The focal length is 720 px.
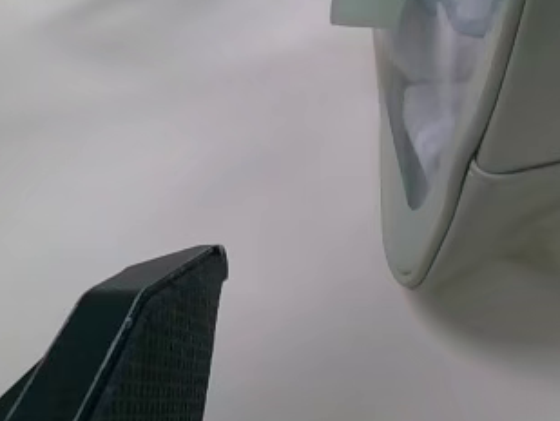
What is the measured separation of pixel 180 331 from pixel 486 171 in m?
0.117

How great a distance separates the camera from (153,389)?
0.075 metres

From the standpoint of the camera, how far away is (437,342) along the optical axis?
0.730 ft

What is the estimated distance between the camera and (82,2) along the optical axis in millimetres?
361

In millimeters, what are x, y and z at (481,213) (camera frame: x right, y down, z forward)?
(55, 1, 191)

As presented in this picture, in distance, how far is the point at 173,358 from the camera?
0.264 feet

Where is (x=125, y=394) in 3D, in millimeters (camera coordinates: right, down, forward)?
(-14, 17, 69)

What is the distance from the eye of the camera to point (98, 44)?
340 mm

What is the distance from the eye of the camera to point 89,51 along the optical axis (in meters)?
0.336

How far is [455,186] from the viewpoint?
0.614ft

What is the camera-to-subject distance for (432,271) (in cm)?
21.2

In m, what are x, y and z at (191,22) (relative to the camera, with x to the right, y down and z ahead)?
(-0.040, -0.088, 0.348)

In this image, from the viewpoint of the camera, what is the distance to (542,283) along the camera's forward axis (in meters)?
0.230
